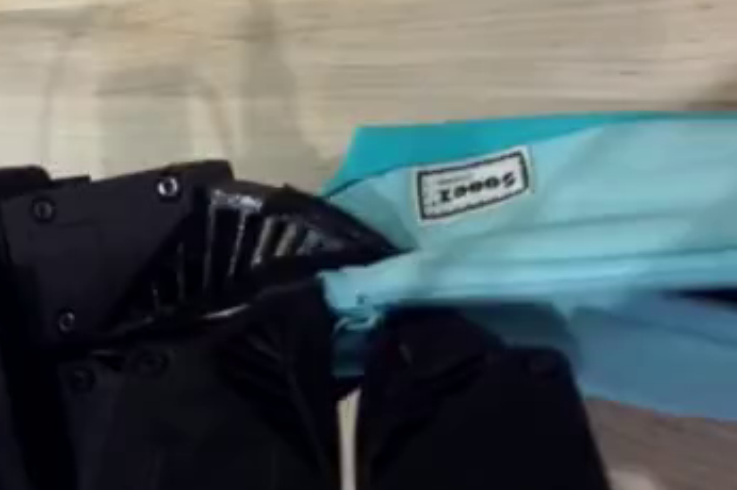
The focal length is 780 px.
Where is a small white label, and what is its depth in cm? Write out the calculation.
Position in the image: (473, 192)
Edges: (414, 197), (529, 174)
Size in pixels = √((529 − 414)² + (197 − 174)²) = 117 px
True size ≈ 3.1 cm
Distance from the camera = focal length × true size ÷ size in pixels = 780 × 3.1 ÷ 117 = 20.7 cm
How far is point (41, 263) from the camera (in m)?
0.178
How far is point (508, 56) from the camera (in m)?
0.302
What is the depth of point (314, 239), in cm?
18.8
